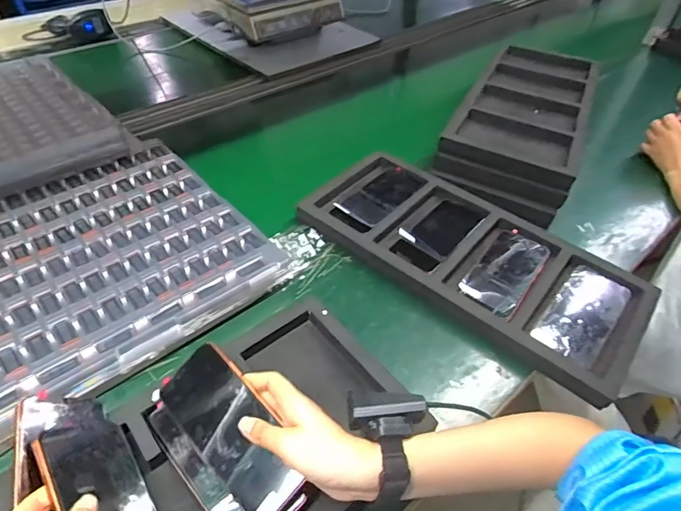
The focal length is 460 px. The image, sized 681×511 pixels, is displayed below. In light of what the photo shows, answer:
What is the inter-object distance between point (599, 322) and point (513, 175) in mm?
279

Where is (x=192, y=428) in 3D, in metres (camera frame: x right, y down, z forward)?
(-0.145, 0.170, 0.451)

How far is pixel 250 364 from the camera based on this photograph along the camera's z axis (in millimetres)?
519

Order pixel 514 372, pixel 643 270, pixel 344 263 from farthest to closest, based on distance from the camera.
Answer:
pixel 643 270, pixel 344 263, pixel 514 372

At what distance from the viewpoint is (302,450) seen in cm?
38.3

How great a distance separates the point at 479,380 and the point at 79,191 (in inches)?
24.89

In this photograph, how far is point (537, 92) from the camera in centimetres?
93.8

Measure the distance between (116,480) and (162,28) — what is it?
4.449 ft

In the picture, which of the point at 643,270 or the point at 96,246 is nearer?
the point at 96,246

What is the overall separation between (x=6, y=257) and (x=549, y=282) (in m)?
0.737

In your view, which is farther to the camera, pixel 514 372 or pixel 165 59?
pixel 165 59

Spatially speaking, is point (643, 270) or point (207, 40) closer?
point (643, 270)

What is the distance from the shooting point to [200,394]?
18.15 inches

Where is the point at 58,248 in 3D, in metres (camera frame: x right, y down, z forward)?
(-0.373, -0.009, 0.609)

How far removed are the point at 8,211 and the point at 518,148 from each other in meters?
0.797

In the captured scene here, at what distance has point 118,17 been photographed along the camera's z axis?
1361 mm

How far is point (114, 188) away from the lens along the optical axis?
71.4cm

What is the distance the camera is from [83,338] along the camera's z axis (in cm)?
51.8

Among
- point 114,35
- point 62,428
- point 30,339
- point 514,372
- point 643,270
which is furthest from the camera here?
point 114,35

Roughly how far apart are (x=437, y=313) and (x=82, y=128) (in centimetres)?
63.8

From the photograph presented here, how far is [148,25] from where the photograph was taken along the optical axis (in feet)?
4.532

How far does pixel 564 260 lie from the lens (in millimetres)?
677

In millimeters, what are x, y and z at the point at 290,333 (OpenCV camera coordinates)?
(-58, 90, 530)
